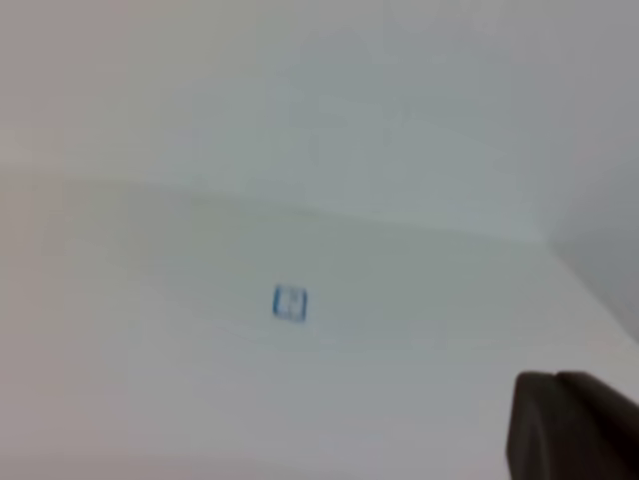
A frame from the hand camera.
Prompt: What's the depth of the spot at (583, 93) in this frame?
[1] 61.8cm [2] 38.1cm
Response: [1] 61.8cm

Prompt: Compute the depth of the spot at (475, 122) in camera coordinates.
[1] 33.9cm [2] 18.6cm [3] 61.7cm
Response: [3] 61.7cm

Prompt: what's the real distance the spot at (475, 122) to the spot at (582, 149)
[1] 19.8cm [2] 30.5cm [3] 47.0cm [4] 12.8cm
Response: [4] 12.8cm

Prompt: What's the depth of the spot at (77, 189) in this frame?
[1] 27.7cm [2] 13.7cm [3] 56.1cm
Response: [3] 56.1cm

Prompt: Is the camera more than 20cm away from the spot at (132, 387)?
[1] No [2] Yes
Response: [2] Yes

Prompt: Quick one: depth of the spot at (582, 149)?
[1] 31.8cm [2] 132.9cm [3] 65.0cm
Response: [3] 65.0cm

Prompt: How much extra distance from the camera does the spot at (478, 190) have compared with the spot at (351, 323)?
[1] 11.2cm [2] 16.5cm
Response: [2] 16.5cm

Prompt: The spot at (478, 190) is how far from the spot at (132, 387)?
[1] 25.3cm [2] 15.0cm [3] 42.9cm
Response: [3] 42.9cm

